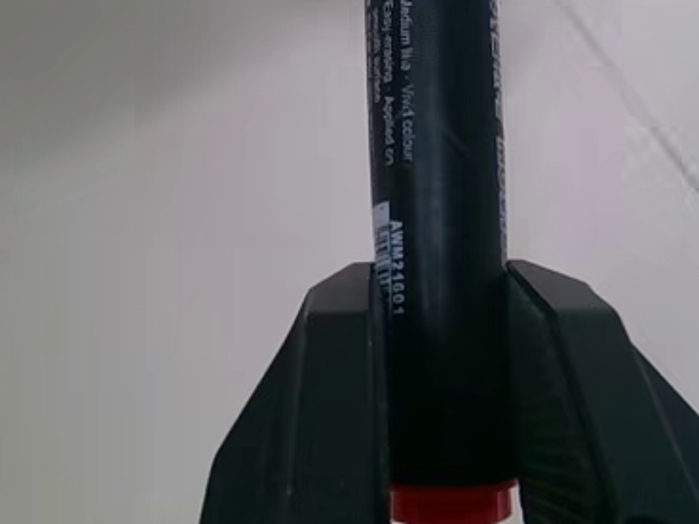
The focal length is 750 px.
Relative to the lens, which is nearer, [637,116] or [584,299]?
[584,299]

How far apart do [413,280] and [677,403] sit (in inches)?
1.31

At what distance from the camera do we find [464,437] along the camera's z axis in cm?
8.6

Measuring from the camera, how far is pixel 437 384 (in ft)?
0.286

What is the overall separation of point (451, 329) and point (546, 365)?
0.053ft

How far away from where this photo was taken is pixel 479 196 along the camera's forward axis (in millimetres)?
91

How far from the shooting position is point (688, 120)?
284 mm

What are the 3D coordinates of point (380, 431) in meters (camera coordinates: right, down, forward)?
(0.003, 0.015, 0.065)

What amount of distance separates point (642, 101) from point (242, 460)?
0.833 feet

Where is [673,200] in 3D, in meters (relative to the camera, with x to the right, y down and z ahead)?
(0.119, -0.023, 0.271)

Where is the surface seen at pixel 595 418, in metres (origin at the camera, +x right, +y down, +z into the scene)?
(0.021, 0.013, 0.064)

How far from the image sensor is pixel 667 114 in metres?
0.280

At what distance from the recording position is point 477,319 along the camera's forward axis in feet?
0.291

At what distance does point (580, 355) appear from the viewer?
0.230 feet

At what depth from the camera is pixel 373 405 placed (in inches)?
2.61

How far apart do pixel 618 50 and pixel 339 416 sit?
0.253 metres

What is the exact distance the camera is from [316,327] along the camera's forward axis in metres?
0.076

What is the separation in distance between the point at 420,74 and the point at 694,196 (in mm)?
220

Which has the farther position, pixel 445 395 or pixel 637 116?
pixel 637 116
